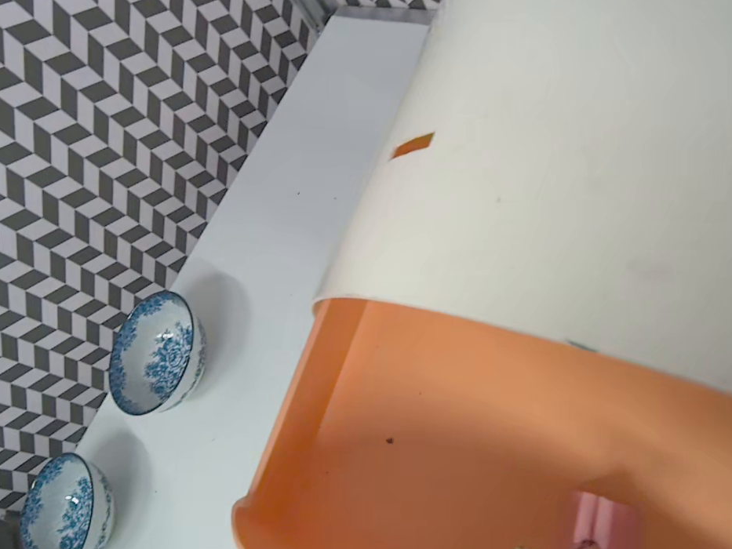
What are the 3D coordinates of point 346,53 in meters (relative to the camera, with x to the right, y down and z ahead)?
(-0.027, -0.224, 0.589)

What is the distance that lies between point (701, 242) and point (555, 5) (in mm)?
84

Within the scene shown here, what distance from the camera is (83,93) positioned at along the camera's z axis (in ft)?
1.579

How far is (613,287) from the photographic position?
0.136 metres

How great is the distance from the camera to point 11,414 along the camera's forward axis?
0.542 metres

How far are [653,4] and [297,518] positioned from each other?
20.5 cm

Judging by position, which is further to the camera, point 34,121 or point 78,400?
point 78,400

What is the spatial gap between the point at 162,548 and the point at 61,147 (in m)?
0.374

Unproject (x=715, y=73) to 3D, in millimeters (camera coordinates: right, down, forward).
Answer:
(82, -46, 152)

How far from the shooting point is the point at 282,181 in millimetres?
554

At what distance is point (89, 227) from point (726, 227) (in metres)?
0.553

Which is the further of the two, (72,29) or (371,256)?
(72,29)

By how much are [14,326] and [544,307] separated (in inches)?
22.28

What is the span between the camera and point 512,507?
19.7 centimetres

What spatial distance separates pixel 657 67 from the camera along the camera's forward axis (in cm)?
15.7

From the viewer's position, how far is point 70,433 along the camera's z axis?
60.3 cm

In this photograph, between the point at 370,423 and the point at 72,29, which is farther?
the point at 72,29

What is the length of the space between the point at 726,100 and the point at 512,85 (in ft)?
0.165

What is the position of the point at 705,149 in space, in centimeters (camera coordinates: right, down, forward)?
(7.6, -2.7, 14.4)

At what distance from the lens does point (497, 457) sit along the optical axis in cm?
20.6

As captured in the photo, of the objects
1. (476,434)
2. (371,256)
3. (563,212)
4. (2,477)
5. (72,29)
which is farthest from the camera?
(2,477)

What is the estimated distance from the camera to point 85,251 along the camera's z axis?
540 mm

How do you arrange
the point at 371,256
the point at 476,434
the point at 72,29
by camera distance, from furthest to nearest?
the point at 72,29 → the point at 476,434 → the point at 371,256
